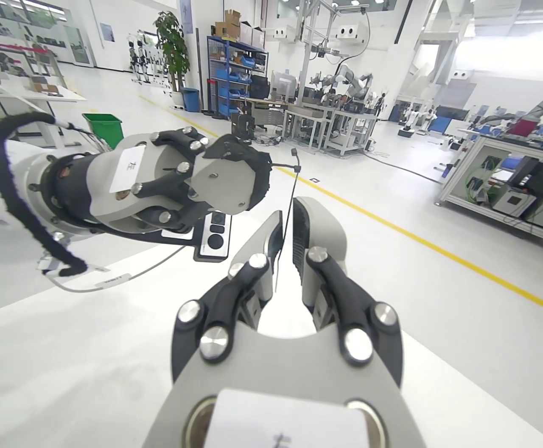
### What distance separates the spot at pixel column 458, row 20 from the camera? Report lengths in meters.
around 4.16 metres

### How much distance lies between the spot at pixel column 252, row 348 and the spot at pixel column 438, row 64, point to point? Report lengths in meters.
around 6.82 metres

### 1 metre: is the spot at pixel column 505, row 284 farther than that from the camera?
yes

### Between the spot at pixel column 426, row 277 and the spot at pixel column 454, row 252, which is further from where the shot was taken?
the spot at pixel column 454, row 252

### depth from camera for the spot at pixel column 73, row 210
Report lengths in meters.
around 0.14 metres

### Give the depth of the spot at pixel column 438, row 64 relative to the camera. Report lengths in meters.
around 4.58 metres

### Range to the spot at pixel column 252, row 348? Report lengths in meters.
around 0.06 metres

